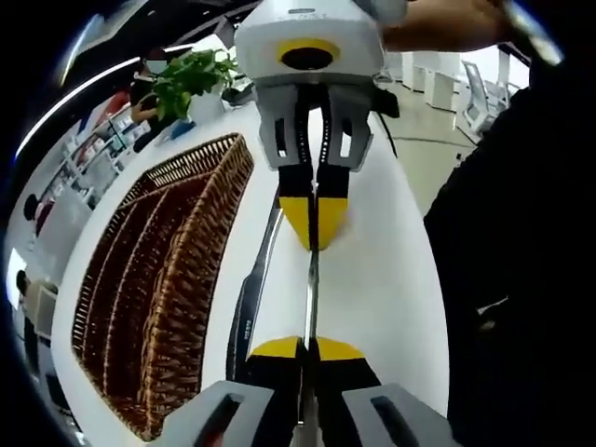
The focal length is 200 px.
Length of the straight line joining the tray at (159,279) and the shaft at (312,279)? 16.5 cm
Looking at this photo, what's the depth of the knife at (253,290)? 15.1 cm
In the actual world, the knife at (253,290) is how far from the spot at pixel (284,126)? 12.4 cm
